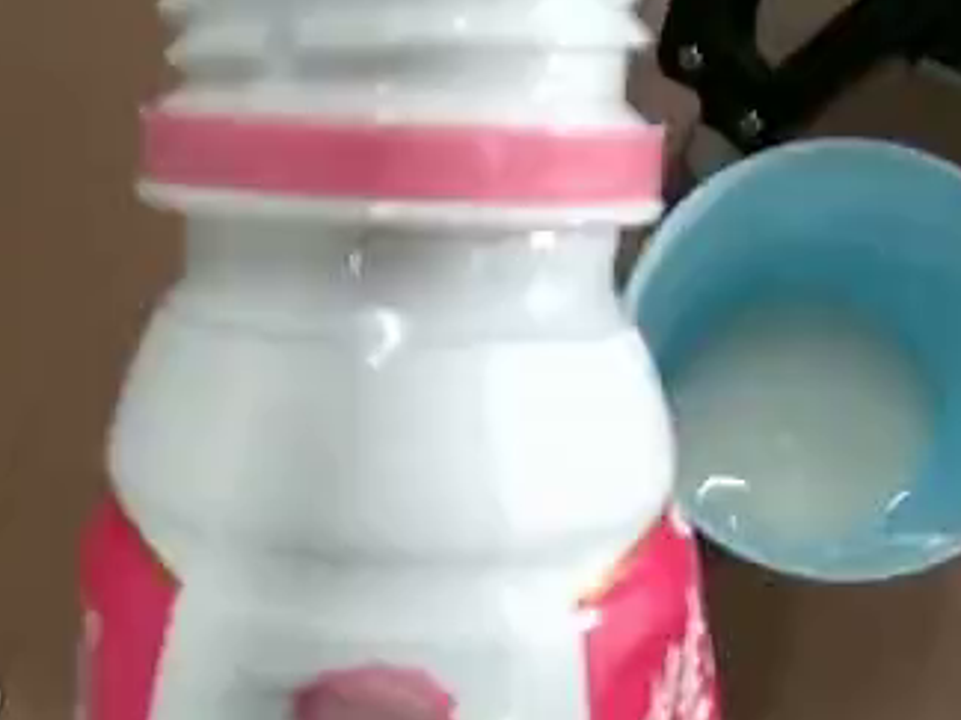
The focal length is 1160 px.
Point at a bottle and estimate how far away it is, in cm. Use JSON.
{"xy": [401, 537], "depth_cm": 7.5}
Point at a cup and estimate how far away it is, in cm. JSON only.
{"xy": [858, 357], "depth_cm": 26.1}
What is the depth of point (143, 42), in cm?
31.3
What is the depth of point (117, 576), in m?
0.082
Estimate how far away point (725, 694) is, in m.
0.268
